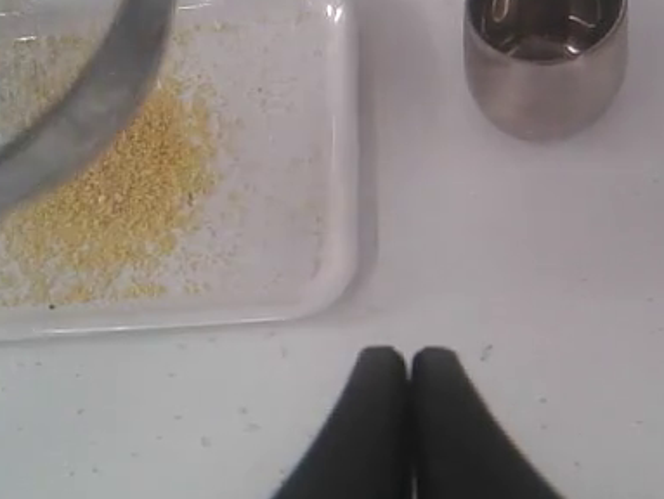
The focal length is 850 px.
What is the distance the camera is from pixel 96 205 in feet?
1.502

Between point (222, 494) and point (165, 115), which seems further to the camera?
point (165, 115)

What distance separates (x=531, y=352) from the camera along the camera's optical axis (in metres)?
0.381

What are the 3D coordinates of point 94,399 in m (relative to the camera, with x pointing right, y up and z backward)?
(-0.111, -0.070, -0.417)

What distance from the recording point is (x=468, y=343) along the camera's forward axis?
1.276 feet

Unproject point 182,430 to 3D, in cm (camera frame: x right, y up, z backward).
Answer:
(-6.7, -8.2, -40.2)

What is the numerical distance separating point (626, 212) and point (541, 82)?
0.081 metres

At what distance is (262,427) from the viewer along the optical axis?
394 mm

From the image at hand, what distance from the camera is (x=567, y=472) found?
35.8cm

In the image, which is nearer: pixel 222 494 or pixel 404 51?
pixel 222 494

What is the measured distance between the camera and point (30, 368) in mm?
431

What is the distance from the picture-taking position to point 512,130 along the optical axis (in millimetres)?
412

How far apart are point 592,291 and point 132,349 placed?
21.9 cm

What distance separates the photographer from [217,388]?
0.406m

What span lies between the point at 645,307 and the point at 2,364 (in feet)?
1.007

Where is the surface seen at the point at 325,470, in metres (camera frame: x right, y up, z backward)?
(-0.001, -0.022, -0.087)

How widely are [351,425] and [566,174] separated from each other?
13.38 inches

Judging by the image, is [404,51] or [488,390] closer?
[488,390]

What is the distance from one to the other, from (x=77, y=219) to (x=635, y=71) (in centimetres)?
29.9

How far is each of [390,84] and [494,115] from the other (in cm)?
7.1

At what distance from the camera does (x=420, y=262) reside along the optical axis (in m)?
0.410
